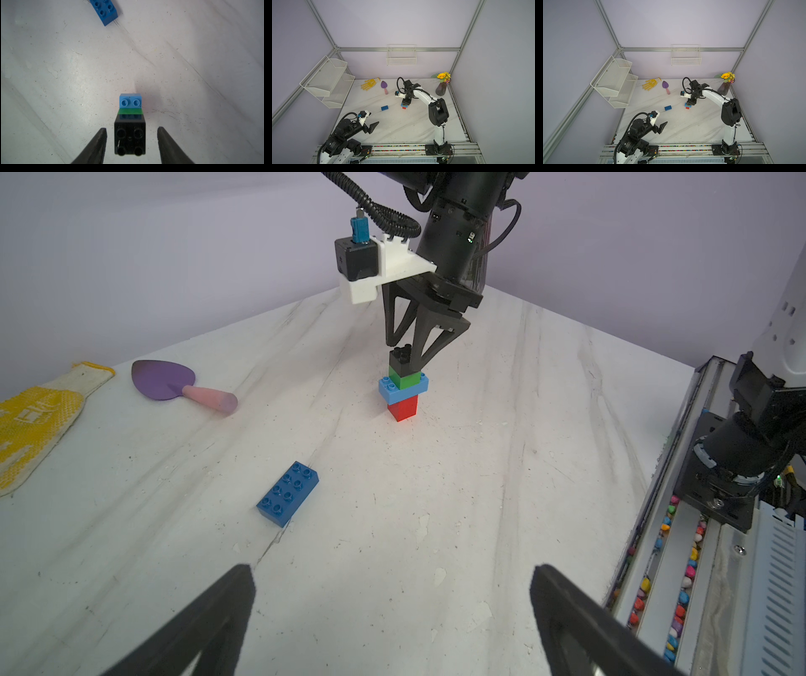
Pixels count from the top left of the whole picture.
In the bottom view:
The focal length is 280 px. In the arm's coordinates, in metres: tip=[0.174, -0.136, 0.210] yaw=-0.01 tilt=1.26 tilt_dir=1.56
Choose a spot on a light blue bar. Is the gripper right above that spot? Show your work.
Light blue bar: at (394, 391)
Going straight down, the gripper lands at: (392, 667)
Offset right in the image: about -0.002 m
Offset up in the image: about 0.260 m
Image right, in the arm's axes = (cos(yaw), sin(yaw)) = (cos(-0.01), sin(-0.01)) = (1.000, -0.010)
Image up, in the arm's axes = (-sin(yaw), cos(yaw)) = (0.010, 1.000)
Move = offset right * image right + offset up * image up = -0.002 * (1.000, -0.010) + 0.260 * (0.010, 1.000) = (0.001, 0.260) m
Target = tip + move = (0.174, -0.136) + (0.001, 0.260) = (0.175, 0.124) m
Length of the move = sqrt(0.001^2 + 0.260^2) = 0.260 m
Lined up (within 0.02 m)? 0.260 >= 0.02, so no
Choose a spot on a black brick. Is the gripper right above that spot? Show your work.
Black brick: at (400, 359)
Going straight down, the gripper lands at: (392, 667)
Offset right in the image: about 0.004 m
Offset up in the image: about 0.273 m
Image right, in the arm's axes = (cos(yaw), sin(yaw)) = (cos(-0.01), sin(-0.01)) = (1.000, -0.010)
Image up, in the arm's axes = (-sin(yaw), cos(yaw)) = (0.010, 1.000)
Move = offset right * image right + offset up * image up = 0.004 * (1.000, -0.010) + 0.273 * (0.010, 1.000) = (0.007, 0.273) m
Target = tip + move = (0.174, -0.136) + (0.007, 0.273) = (0.181, 0.137) m
Length of the move = sqrt(0.007^2 + 0.273^2) = 0.273 m
Lined up (within 0.02 m)? 0.273 >= 0.02, so no
